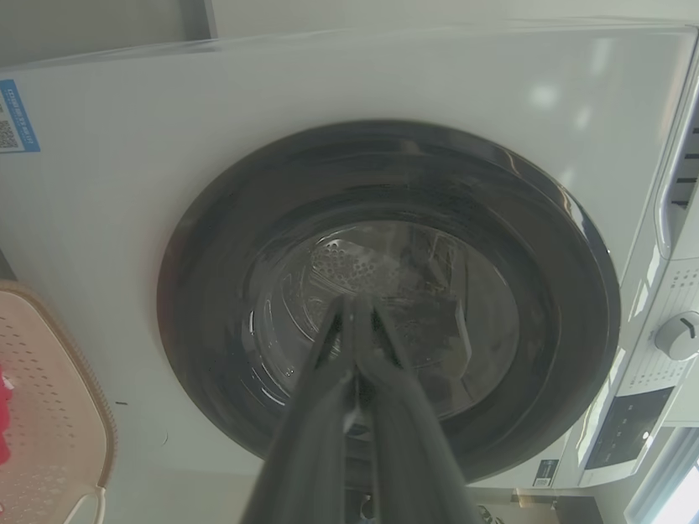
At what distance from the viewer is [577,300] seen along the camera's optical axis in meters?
0.37

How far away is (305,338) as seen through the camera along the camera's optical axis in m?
0.51

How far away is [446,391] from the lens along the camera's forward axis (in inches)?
19.52

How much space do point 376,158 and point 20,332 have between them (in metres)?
0.40

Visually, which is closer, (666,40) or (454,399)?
(666,40)

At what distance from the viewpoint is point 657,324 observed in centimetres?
43.1

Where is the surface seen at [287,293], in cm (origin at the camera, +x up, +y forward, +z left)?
(-3.7, 47.5, 7.1)

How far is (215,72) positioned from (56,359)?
34.8 centimetres

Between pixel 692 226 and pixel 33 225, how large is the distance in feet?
2.23

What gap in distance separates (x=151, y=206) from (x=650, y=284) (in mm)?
515

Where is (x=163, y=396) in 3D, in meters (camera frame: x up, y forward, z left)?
(-0.191, 0.574, 0.261)

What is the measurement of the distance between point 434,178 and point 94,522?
1.674ft

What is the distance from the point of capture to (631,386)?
0.48 metres

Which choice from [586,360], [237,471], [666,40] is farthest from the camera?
[237,471]

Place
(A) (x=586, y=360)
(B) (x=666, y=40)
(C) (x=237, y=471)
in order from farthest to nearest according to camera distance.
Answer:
1. (C) (x=237, y=471)
2. (A) (x=586, y=360)
3. (B) (x=666, y=40)

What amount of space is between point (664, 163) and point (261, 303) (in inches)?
16.15

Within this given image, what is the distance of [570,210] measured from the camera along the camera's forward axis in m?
0.33

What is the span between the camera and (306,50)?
333mm

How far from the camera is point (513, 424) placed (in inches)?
17.91

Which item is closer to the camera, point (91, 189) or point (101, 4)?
point (91, 189)

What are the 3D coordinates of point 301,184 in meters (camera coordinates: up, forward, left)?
(0.066, 0.359, 0.041)

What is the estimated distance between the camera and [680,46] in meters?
0.30
